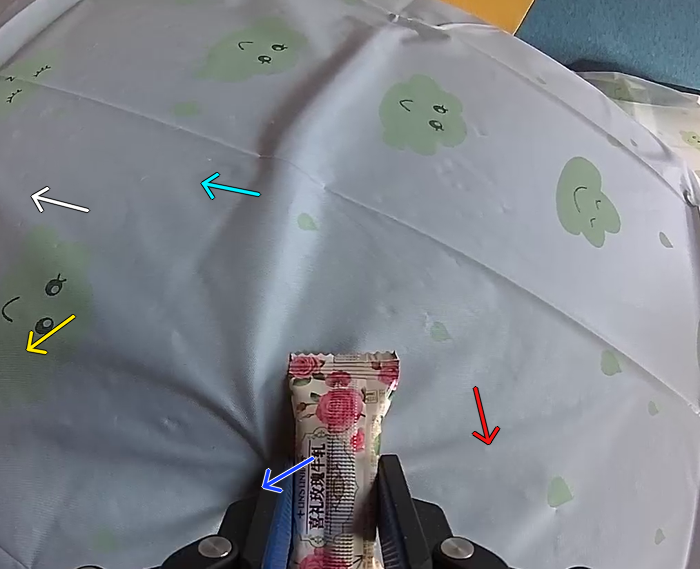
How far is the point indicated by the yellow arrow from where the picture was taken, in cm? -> 10.8
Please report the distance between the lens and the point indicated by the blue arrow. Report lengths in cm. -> 9.3
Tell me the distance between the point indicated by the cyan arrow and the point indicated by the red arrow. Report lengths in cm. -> 13.9
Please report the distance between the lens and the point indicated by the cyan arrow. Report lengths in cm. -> 15.2
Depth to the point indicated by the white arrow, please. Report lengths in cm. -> 13.3
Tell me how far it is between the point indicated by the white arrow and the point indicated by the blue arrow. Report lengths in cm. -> 14.2
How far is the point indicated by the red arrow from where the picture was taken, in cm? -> 13.0
